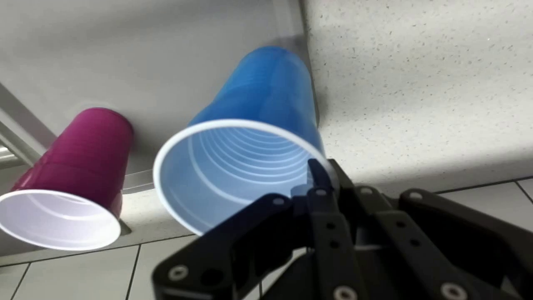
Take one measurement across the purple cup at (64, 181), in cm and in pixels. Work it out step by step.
Real size ≈ 12.0 cm
Opposite edges: (55, 249), (73, 120)
Apparent size = √((73 - 55)² + (249 - 120)²) = 130 px
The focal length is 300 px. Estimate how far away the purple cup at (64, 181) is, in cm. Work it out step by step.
Depth = focal length × real size / apparent size = 300 × 12.0 / 130 = 27.7 cm
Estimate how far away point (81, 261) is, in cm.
51.2
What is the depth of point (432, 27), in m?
0.285
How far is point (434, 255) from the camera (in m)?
0.081
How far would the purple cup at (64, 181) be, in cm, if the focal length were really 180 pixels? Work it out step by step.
Depth = focal length × real size / apparent size = 180 × 12.0 / 130 = 16.6 cm
